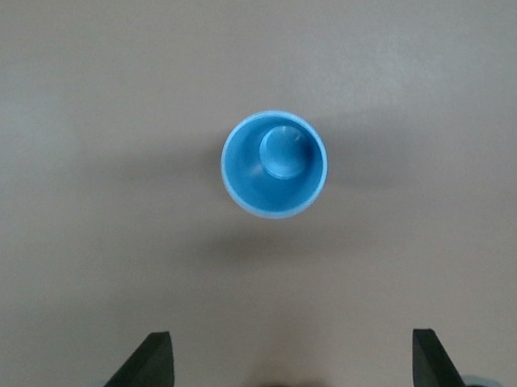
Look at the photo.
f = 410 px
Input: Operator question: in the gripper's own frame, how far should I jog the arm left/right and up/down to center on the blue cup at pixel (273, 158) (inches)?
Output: 1.4 inches left; 2.4 inches up
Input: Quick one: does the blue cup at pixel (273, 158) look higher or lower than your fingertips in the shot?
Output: higher
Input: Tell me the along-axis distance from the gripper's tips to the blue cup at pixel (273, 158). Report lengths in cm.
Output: 26.9 centimeters
